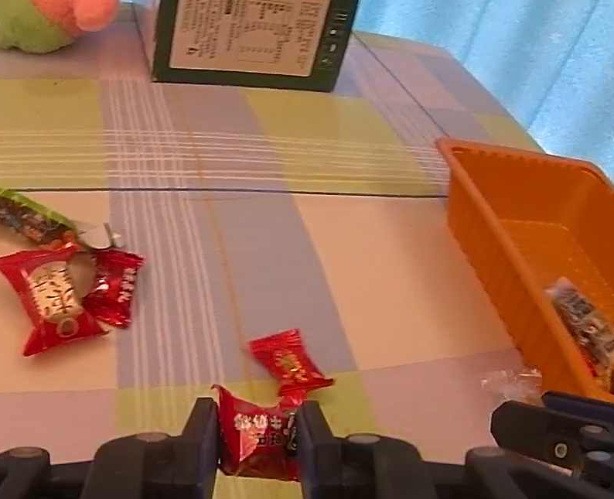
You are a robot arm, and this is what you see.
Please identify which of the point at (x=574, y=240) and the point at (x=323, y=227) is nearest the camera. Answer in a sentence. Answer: The point at (x=323, y=227) is closer to the camera.
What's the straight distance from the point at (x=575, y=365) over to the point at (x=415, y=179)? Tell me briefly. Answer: Around 26.9 centimeters, point to point.
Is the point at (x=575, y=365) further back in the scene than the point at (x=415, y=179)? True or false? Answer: false
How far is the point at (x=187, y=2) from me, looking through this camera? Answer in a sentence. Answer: That's 51.2 centimeters.
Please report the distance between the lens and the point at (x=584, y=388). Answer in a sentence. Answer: I'd say 31.2 centimeters.
